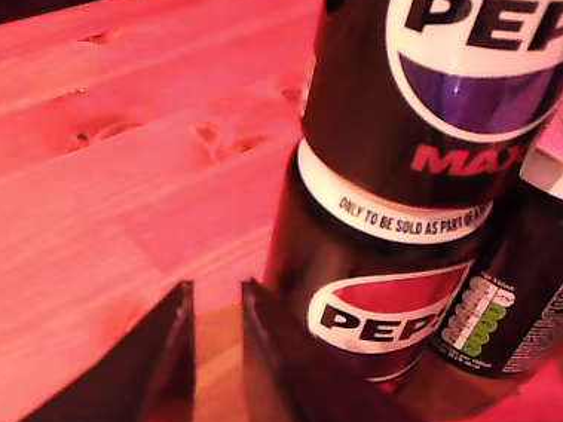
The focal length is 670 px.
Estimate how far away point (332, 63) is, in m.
0.173
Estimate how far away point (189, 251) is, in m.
0.312
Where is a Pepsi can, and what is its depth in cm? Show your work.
Location: (370, 271)
Endpoints: (272, 237), (450, 300)
Apparent size = √((450 - 272)² + (300 - 237)²) = 189 px
Real size ≈ 5.9 cm
Distance = focal length × real size / apparent size = 670 × 5.9 / 189 = 20.9 cm
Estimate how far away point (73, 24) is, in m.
0.444
